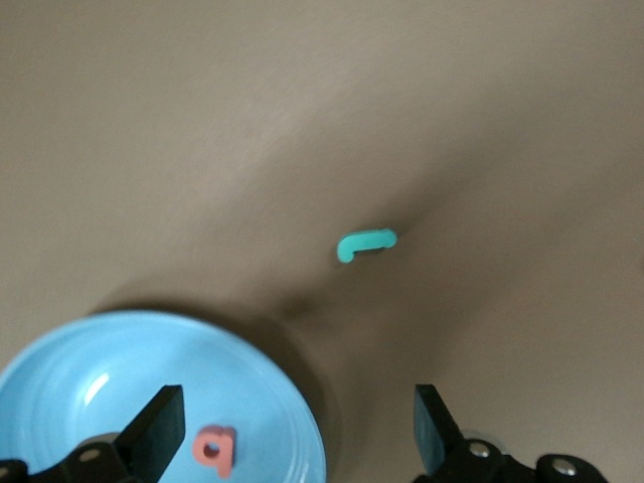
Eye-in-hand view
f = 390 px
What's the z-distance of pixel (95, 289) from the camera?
Somewhere near 22.3 centimeters.

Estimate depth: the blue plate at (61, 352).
Around 21.6 centimeters.

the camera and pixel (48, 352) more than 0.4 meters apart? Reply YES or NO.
NO.

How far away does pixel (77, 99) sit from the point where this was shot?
Close to 20.1 centimeters.

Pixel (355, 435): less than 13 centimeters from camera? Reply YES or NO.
NO.

